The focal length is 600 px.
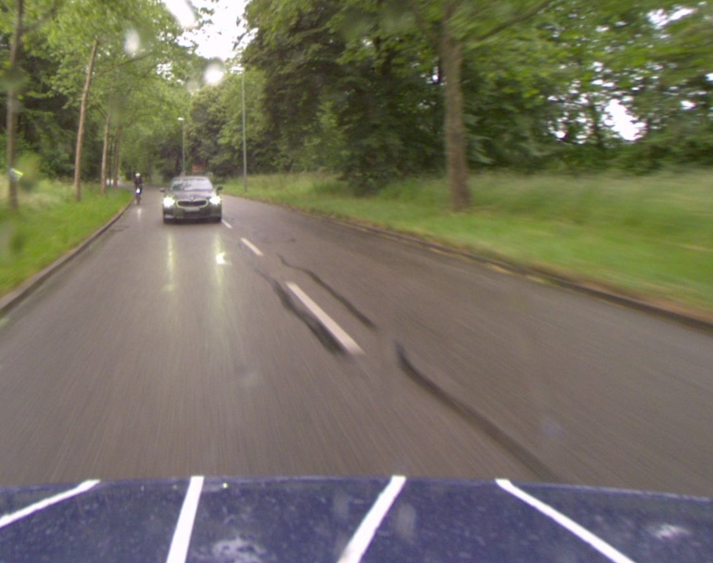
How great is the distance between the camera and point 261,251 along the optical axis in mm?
12407

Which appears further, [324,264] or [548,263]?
[324,264]

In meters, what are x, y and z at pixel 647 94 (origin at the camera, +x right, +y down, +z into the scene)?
(14.67, -10.09, 35.34)

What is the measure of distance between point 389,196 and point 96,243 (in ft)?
43.1

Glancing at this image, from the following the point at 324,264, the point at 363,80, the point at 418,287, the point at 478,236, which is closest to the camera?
the point at 418,287

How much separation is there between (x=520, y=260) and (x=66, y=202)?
66.0 feet

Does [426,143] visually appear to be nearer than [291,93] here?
No

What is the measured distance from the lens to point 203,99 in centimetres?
5982

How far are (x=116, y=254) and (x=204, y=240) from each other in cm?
284

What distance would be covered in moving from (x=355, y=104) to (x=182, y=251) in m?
17.0

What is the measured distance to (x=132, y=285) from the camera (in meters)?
8.65

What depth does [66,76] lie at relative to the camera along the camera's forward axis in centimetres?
3397

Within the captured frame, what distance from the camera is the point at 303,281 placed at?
9.14 metres

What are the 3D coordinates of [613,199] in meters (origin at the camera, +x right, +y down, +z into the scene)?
(5.14, -1.86, 14.34)

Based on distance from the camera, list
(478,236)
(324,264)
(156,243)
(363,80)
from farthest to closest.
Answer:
1. (363,80)
2. (156,243)
3. (478,236)
4. (324,264)

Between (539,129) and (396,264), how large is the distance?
24319 millimetres

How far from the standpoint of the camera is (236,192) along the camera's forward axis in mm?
41754

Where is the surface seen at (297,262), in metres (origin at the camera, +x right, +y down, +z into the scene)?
(-1.14, -0.35, 11.05)

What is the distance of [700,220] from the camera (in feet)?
39.1

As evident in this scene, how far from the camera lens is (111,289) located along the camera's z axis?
849 cm

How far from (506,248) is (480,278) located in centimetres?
94

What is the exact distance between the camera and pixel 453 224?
1460 cm
